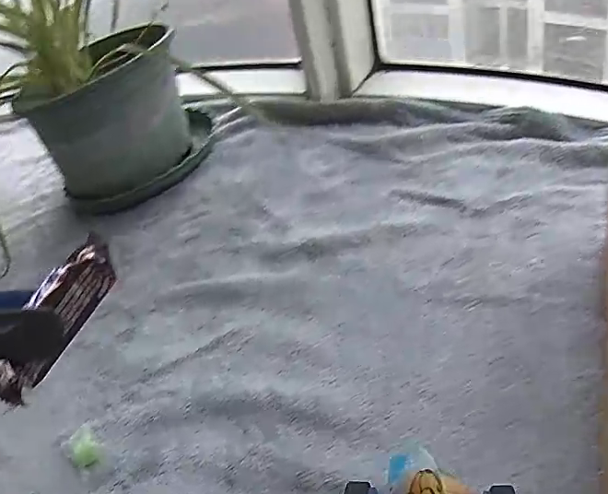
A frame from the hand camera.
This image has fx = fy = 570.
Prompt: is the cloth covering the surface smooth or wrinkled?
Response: wrinkled

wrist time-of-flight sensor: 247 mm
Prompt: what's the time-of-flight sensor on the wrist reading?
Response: 247 mm

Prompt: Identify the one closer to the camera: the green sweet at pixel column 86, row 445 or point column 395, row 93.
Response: the green sweet at pixel column 86, row 445

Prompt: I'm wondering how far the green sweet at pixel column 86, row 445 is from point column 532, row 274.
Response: 263 mm

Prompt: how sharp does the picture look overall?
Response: a bit soft and grainy

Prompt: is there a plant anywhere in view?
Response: yes, there's a potted plant at the upper left.

